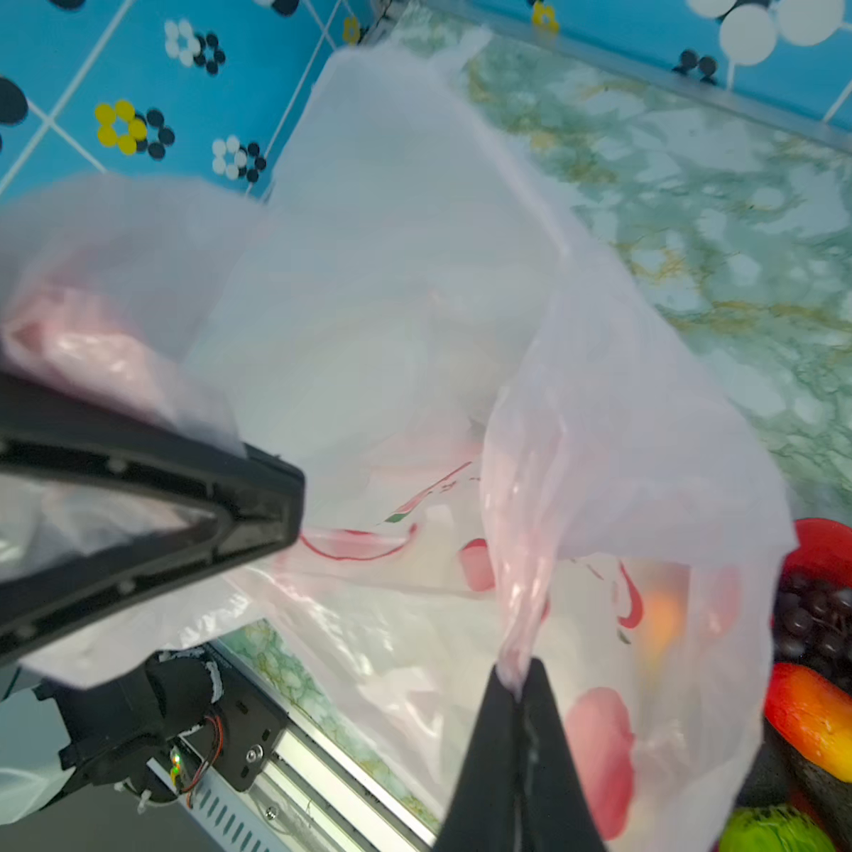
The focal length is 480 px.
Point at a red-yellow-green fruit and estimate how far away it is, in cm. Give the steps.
Pixel: (844, 740)
Edges: (807, 758), (851, 697)
Apparent span = sqrt((851 - 807)^2 + (758 - 697)^2) = 75 px
Physical span: about 4.7 cm
Distance from the camera = focal length * physical span / apparent span = 480 * 4.7 / 75 = 30.1 cm
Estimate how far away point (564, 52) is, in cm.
56.4
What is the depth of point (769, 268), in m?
0.47
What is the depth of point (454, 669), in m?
0.18
